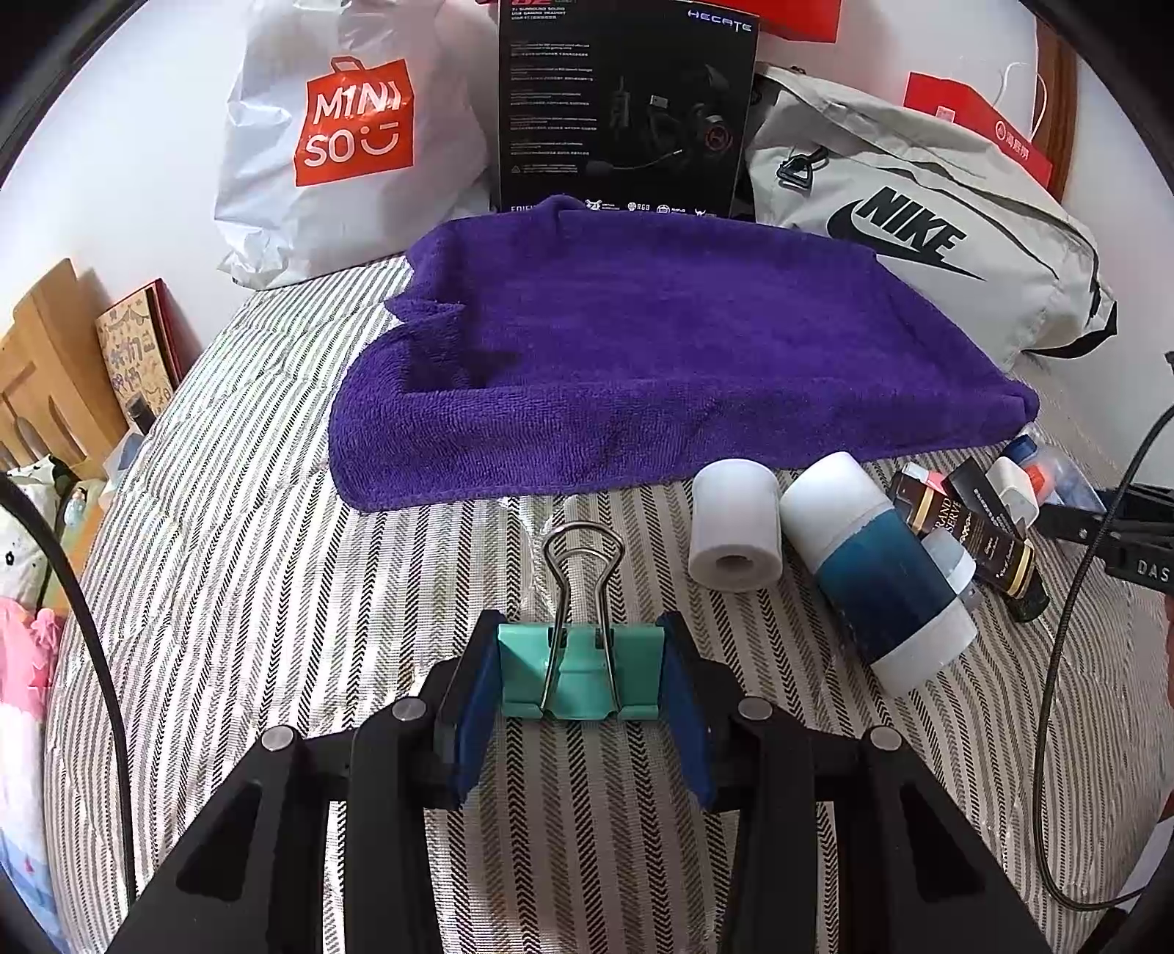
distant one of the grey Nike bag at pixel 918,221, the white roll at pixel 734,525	grey Nike bag
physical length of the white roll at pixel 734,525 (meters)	0.041
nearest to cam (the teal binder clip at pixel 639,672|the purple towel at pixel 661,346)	teal binder clip
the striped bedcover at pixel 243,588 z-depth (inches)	4.9
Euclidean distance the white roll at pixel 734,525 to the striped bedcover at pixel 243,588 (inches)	6.4
